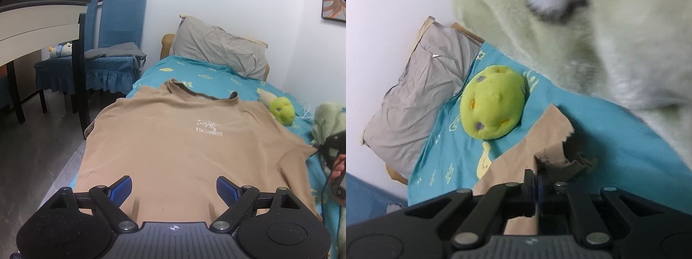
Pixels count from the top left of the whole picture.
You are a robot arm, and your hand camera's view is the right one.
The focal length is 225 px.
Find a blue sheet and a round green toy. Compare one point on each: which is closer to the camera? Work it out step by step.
Blue sheet: at (620, 130), depth ≈ 20.1 cm
Round green toy: at (491, 103), depth ≈ 36.8 cm
Depths: 20.1 < 36.8
Closer: blue sheet
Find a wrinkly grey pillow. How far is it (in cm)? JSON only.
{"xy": [420, 96], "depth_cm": 85.2}
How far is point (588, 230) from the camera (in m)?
0.06
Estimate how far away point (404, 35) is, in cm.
94.1
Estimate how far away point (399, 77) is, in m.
0.92
